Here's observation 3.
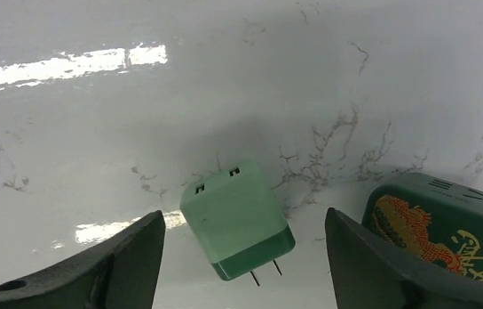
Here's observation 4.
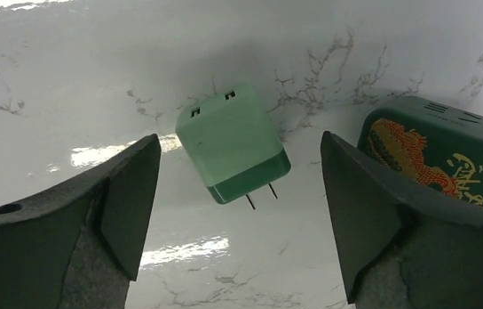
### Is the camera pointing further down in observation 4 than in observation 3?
yes

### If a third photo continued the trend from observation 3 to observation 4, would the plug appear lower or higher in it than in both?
higher

